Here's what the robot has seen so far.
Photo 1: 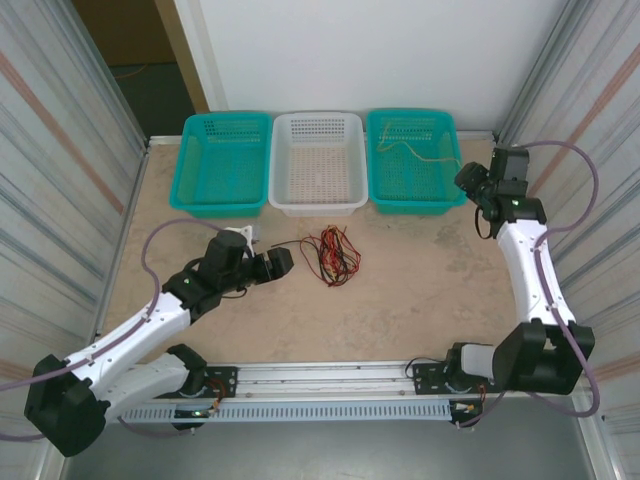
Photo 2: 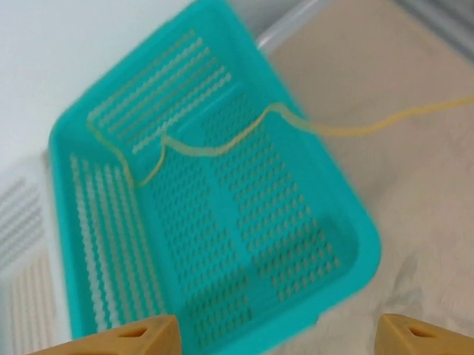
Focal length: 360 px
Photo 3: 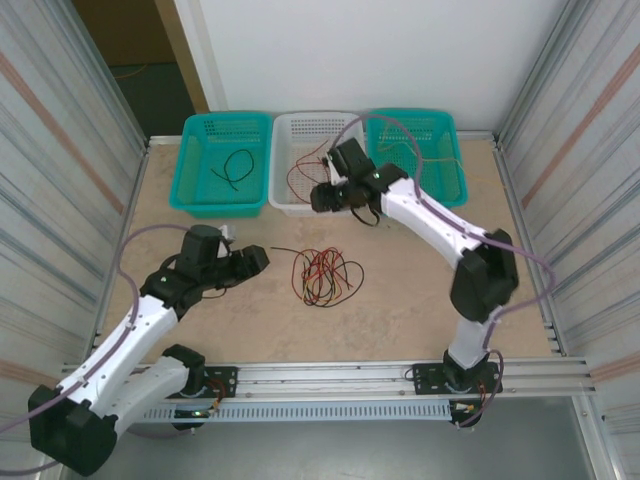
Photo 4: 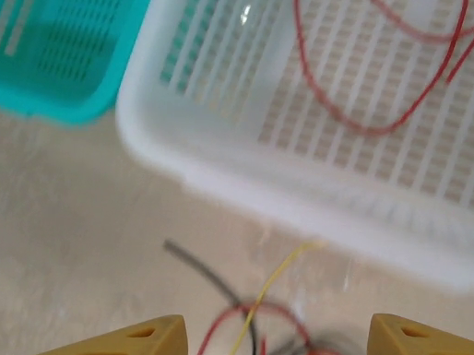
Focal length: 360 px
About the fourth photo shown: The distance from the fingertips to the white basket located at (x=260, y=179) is 9.8 cm.
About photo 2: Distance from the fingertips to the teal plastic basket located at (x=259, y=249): 28.1 cm.
